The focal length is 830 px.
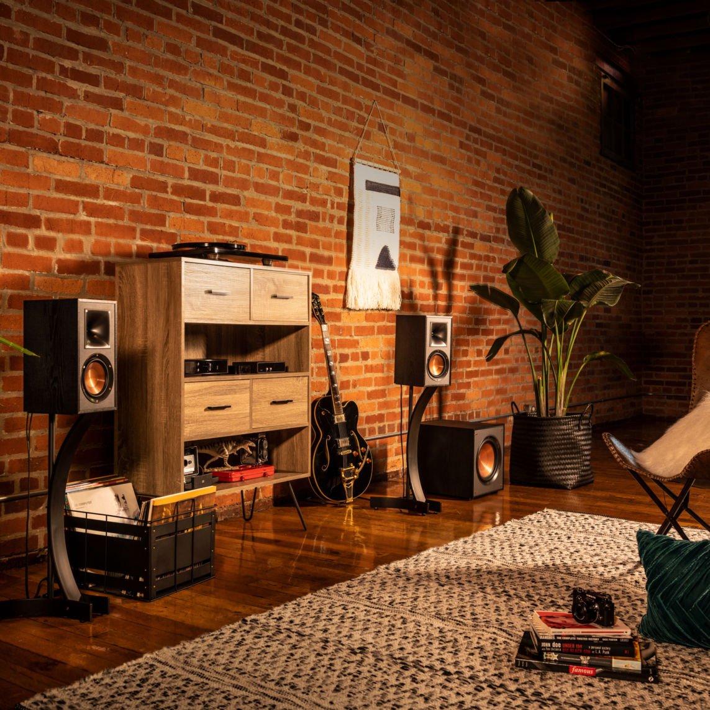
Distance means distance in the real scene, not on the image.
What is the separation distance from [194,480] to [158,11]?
6.70 feet

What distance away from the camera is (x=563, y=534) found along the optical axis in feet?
12.2

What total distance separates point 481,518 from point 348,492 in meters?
0.72

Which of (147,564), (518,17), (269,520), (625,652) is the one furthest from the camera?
(518,17)

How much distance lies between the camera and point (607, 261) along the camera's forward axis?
27.0ft

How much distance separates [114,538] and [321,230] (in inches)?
91.0

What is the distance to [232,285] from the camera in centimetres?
334

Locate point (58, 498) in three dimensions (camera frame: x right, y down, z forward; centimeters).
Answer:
(-94, 45, 263)

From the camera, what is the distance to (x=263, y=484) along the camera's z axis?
3514mm

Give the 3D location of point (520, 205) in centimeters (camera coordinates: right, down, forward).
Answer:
(102, -93, 517)

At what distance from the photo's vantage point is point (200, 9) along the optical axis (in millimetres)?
3838

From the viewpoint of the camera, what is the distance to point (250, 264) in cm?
348

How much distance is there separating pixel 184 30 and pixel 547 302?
257 centimetres

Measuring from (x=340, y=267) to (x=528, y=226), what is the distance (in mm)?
1258

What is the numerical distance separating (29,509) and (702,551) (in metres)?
2.36

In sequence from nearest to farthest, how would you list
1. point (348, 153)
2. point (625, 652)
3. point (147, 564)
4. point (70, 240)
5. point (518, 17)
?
point (625, 652)
point (147, 564)
point (70, 240)
point (348, 153)
point (518, 17)

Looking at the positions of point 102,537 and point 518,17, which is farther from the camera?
point 518,17

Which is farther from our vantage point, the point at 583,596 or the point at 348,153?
the point at 348,153

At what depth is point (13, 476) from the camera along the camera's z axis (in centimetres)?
311

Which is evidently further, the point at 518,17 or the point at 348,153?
the point at 518,17

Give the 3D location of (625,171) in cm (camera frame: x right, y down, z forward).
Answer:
(283, -192, 872)

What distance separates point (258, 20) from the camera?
4.16 meters

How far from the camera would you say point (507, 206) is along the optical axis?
17.0 ft
